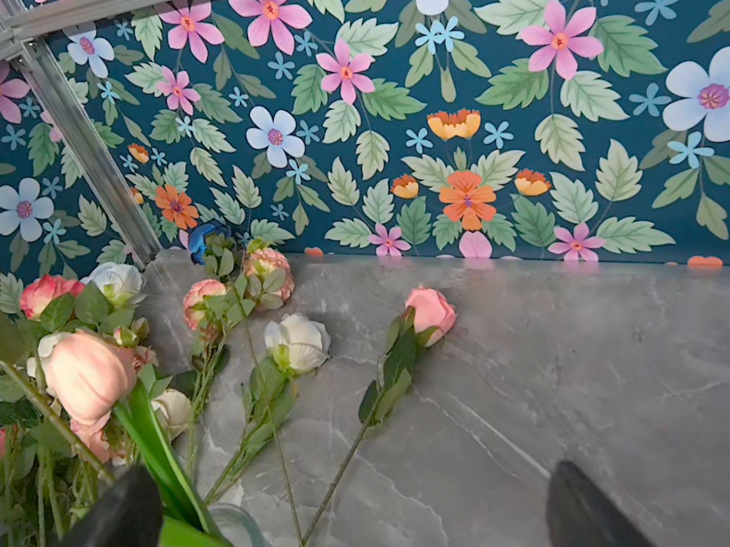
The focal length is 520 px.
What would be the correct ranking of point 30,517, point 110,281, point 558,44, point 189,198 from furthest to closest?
point 189,198, point 110,281, point 30,517, point 558,44

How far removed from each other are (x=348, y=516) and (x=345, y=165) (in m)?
0.373

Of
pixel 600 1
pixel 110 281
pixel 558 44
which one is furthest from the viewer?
pixel 110 281

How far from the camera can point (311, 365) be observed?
1.961 ft

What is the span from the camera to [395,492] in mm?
497

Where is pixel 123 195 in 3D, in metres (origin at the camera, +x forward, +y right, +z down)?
(0.857, -0.415, -0.128)

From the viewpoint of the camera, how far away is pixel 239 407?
1.984 feet

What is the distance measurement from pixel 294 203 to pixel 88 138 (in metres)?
0.367

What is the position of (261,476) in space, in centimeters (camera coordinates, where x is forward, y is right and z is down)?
(54.0, -10.4, 18.4)

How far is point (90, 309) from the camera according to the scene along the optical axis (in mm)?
683

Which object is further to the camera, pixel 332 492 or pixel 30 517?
pixel 30 517

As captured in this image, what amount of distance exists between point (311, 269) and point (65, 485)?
1.222 ft

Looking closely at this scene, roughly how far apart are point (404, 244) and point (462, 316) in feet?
0.467

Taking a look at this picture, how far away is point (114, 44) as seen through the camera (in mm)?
665

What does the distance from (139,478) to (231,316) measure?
0.577 meters

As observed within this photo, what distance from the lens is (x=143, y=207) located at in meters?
0.876

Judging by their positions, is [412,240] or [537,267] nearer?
[537,267]

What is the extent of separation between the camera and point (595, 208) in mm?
581

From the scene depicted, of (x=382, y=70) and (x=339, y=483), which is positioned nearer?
(x=339, y=483)

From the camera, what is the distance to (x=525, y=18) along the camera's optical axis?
1.546 feet

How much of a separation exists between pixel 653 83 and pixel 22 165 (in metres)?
0.821

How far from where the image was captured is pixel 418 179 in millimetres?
637

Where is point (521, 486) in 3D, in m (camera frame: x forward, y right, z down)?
(0.474, 0.132, 0.164)
